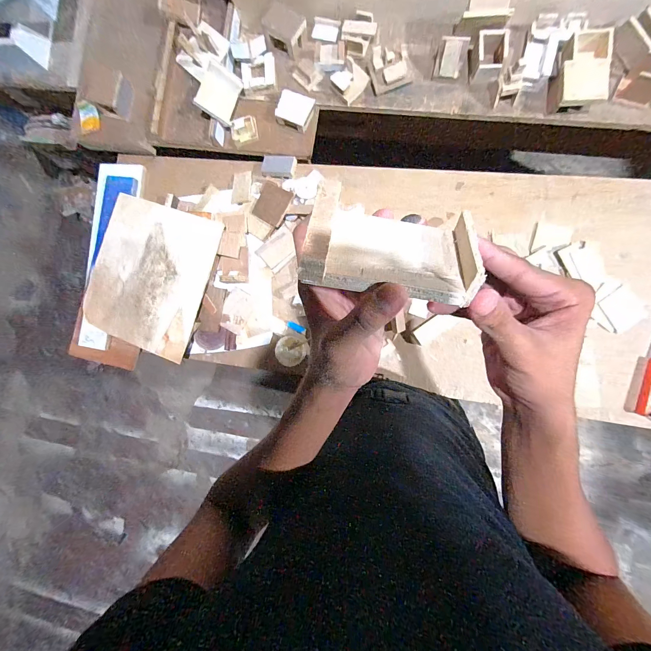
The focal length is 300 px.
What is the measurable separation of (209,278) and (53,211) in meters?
1.50

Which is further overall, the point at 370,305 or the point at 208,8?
the point at 208,8

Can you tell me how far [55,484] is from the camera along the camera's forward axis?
1597 mm

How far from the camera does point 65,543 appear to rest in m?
1.54

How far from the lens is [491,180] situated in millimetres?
695

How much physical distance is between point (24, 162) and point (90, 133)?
2.876 feet

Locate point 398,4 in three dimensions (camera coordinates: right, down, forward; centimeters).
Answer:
(16.5, -72.3, 68.8)

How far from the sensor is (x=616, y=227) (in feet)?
2.12

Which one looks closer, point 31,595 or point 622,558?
point 622,558

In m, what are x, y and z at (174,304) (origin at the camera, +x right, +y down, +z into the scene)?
(-0.358, -0.050, 0.725)

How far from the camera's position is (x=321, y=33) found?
72.1 cm

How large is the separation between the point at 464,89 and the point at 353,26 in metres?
0.29

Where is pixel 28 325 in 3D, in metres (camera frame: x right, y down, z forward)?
(-1.598, 0.001, 1.643)

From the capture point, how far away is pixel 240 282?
753mm

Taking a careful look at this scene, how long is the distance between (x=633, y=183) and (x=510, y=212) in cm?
24.2

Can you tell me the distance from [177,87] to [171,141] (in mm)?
121

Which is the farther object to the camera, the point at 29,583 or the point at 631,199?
the point at 29,583

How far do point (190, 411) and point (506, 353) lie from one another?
165.8 centimetres

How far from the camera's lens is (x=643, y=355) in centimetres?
63.8

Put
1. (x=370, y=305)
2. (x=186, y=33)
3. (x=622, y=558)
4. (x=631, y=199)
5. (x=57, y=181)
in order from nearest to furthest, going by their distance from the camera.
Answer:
(x=370, y=305), (x=631, y=199), (x=186, y=33), (x=622, y=558), (x=57, y=181)

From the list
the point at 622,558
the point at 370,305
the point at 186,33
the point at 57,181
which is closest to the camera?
the point at 370,305

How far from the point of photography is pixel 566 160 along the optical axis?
1.29m

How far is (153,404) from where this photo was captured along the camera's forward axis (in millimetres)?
1573
